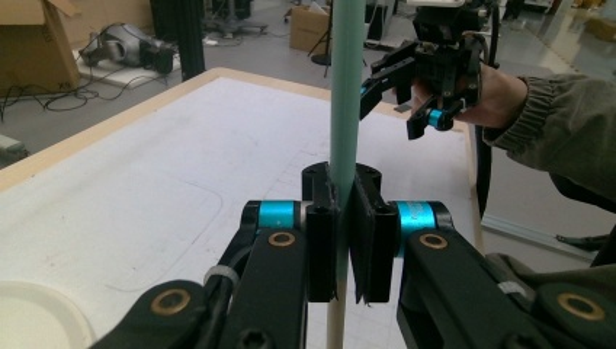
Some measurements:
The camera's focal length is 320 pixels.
how far is it the spot at (580, 249) to the green shaft @ (346, 87)
Answer: About 1624 mm apart.
Does the green shaft @ (346, 87) lie beyond 100 mm of the camera? Write 1 for yes and 0 for no.
Answer: 0
What distance is the spot at (420, 188) from the camera at?
Answer: I'd estimate 418 mm.
How far does the spot at (544, 157) lie from the point of view of this shot?
Answer: The camera is 352 mm from the spot at (544, 157).
Relative to the camera, is the spot at (580, 249) farther off than the spot at (472, 50)? Write 1 for yes and 0 for no.
Answer: 1
